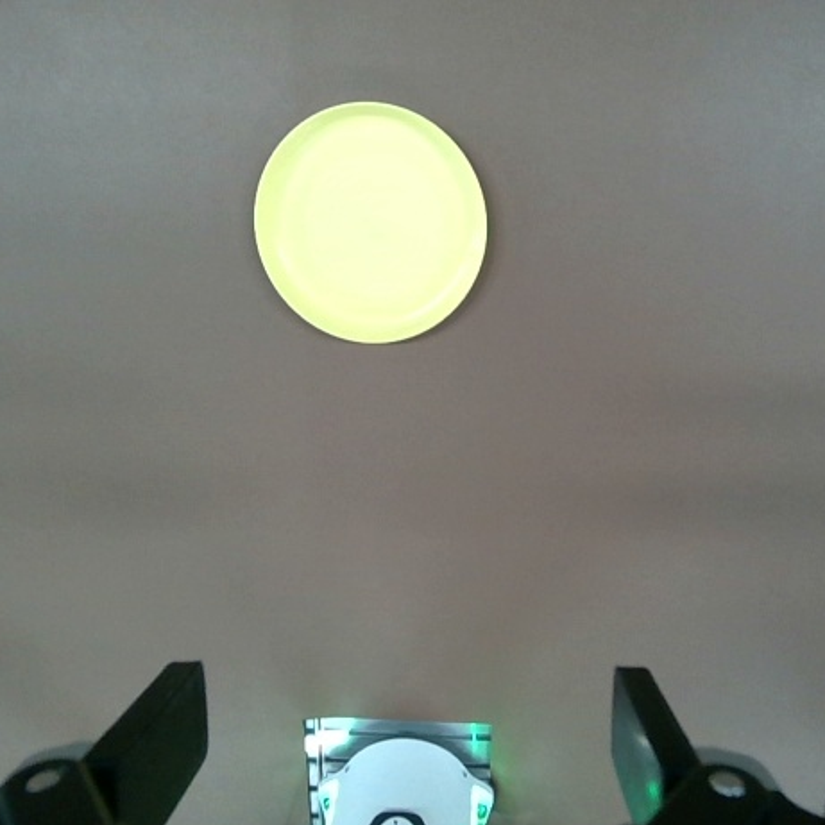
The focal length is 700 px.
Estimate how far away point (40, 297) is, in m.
0.587
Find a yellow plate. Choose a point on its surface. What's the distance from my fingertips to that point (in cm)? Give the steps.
Where the fingertips would meet: at (417, 684), depth: about 16.4 cm
Yellow plate: at (369, 197), depth: about 55.6 cm
Forward = object depth - fingertip depth = 55.6 - 16.4 = 39.2 cm
Right of the fingertips: about -6.4 cm
Down from the fingertips: about -24.8 cm
Straight-line distance = sqrt(forward^2 + right^2 + down^2) = sqrt(39.2^2 + (-6.4)^2 + (-24.8)^2) = 46.8 cm
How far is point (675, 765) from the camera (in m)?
0.113
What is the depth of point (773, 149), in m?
0.541
